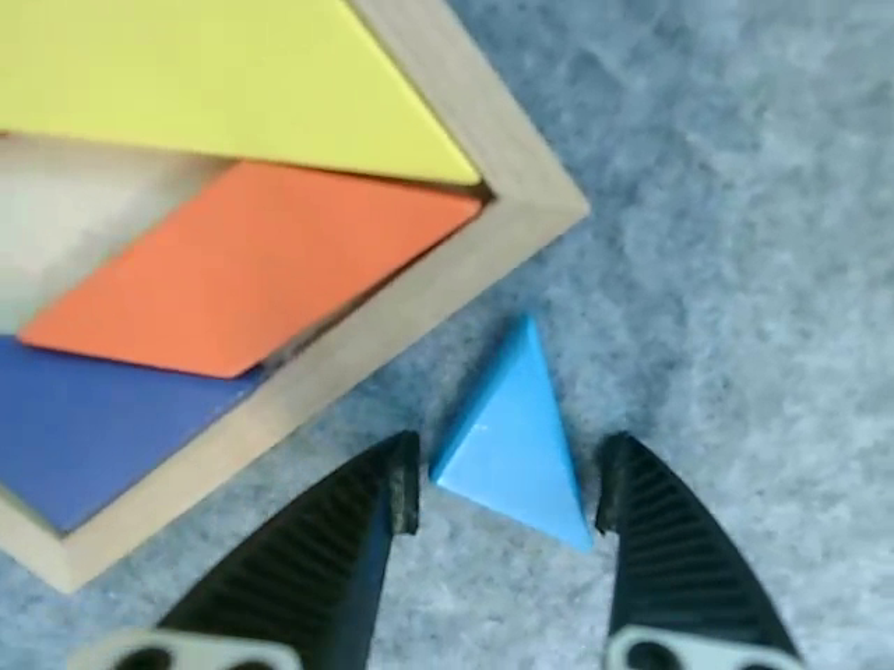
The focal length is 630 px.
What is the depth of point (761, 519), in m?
0.12
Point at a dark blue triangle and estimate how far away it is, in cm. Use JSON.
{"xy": [88, 425], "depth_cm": 10.5}
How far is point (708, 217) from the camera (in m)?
0.10
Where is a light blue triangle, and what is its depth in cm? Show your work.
Pixel: (504, 457)
Edge pixels: (432, 466), (563, 431)
Apparent span = √((563 − 432)² + (466 − 431)²) = 136 px
Physical span ≈ 2.4 cm
Depth = focal length × physical span ÷ apparent span = 630 × 2.4 ÷ 136 = 11.1 cm
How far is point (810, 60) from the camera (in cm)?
9.2
